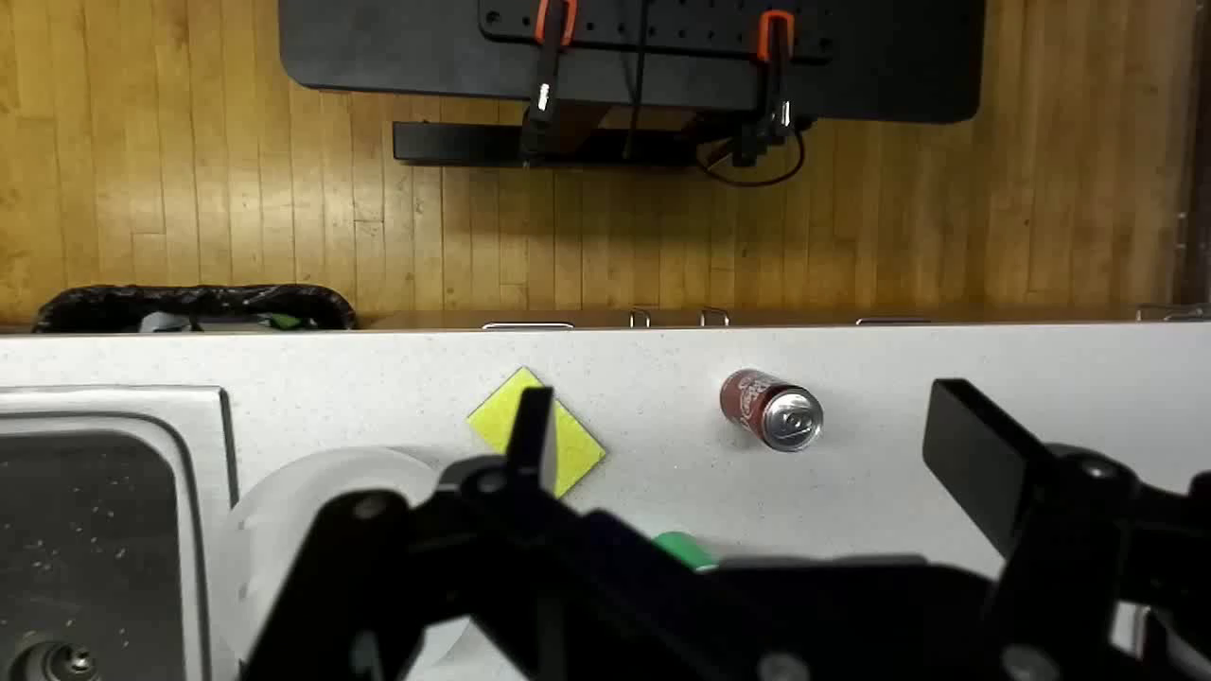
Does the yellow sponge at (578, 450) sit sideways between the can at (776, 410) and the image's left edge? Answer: yes
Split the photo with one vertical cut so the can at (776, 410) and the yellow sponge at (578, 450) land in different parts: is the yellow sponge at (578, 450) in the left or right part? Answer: left
